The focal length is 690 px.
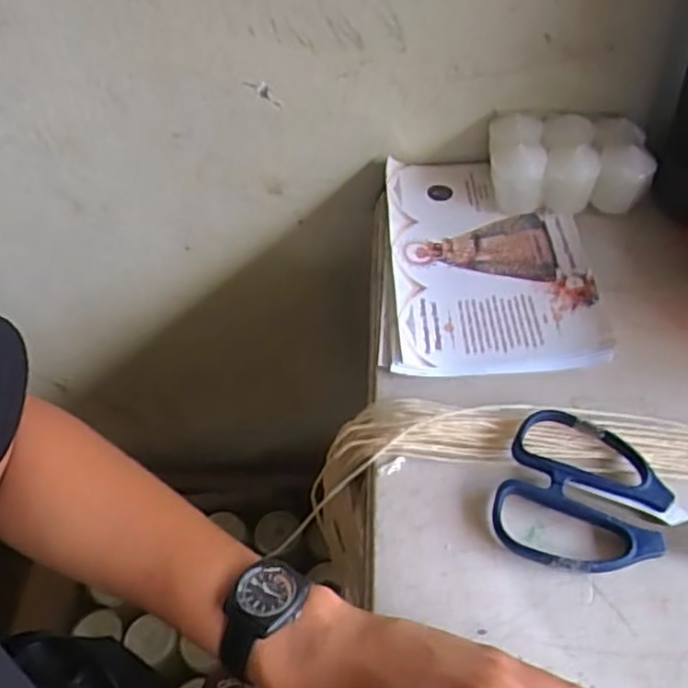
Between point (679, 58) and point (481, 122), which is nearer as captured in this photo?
point (679, 58)

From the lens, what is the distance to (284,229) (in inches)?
25.75

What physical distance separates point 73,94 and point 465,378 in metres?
0.386

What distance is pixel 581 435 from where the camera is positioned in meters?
0.394

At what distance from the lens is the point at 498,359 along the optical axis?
44.3 centimetres

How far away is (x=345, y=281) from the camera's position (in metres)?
0.716

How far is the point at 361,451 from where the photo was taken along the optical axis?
417 millimetres

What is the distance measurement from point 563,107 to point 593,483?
334 mm

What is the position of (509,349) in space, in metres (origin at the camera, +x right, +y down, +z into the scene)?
(0.106, 0.003, 0.444)

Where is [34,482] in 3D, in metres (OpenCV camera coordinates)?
(-0.157, 0.070, 0.351)

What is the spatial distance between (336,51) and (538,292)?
0.790 feet

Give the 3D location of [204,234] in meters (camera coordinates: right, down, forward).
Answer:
(-0.132, -0.104, 0.657)

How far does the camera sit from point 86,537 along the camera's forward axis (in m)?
0.342

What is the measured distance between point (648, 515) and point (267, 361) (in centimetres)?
52.1

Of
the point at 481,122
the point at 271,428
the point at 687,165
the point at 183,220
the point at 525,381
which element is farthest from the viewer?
the point at 271,428

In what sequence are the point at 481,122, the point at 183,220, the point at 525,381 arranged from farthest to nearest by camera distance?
1. the point at 183,220
2. the point at 481,122
3. the point at 525,381

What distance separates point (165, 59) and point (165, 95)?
0.096ft

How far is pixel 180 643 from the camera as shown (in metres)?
0.403

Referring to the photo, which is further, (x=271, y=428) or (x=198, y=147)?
(x=271, y=428)

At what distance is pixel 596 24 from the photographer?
514mm

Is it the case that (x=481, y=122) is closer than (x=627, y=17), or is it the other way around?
(x=627, y=17)

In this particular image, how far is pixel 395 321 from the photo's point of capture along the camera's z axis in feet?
1.537

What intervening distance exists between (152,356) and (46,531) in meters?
0.461
